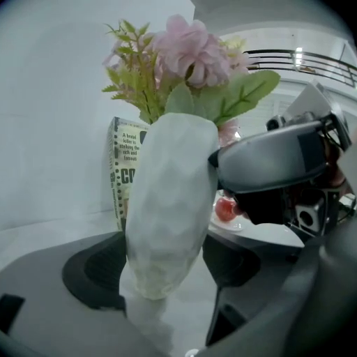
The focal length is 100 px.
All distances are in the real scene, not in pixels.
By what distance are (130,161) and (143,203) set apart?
0.18m

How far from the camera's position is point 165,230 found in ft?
0.18

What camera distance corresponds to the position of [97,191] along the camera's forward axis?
22.1cm

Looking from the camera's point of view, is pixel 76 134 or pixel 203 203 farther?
pixel 76 134

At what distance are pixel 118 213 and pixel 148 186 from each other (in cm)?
17.9

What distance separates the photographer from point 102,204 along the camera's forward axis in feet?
0.78

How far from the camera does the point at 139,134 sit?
0.757ft

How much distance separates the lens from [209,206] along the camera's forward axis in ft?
0.21

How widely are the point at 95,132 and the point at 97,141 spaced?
2.1cm

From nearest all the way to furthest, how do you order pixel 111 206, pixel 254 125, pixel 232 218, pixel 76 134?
pixel 76 134
pixel 111 206
pixel 232 218
pixel 254 125

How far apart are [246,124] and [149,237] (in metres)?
4.33

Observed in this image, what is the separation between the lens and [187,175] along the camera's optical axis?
5.3 cm

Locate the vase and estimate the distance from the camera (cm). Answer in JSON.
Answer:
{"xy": [169, 208], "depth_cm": 5.4}

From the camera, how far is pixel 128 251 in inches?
2.66

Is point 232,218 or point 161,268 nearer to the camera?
point 161,268

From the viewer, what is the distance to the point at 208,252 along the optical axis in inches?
2.93

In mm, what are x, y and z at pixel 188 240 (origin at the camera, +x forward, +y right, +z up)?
(59, 7, -38)

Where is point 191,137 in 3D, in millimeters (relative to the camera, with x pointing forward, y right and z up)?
(53, 7, 22)
